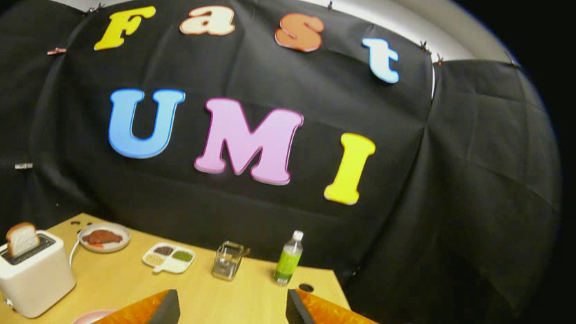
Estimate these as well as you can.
How far is the wooden bench seen at x=219, y=309 located from the green bottle seen at x=288, y=258 (millimeters)?
270 mm.
Not the pixel distance, the real one: how far is the white divided dish seen at x=169, y=258 from pixel x=354, y=114 (millimeters)?
892 mm.
If I'm looking through this camera, how far away is the green bottle seen at x=288, y=258 (millimeters)?
620 mm.
Depth estimate for the white divided dish seen at x=169, y=258, please. Measure in millimeters.
596 mm.
The round plate seen at x=104, y=238 is how far from the camera (millimeters)?
560 mm.
Who's farther from the camera here, the wooden bench seen at x=219, y=309 or pixel x=301, y=158?
Pixel x=301, y=158.
Which is more close to camera, pixel x=185, y=192 or pixel x=383, y=217?
Pixel x=185, y=192.
Let me know the depth of pixel x=291, y=220. Measure in millimeters.
843 mm.
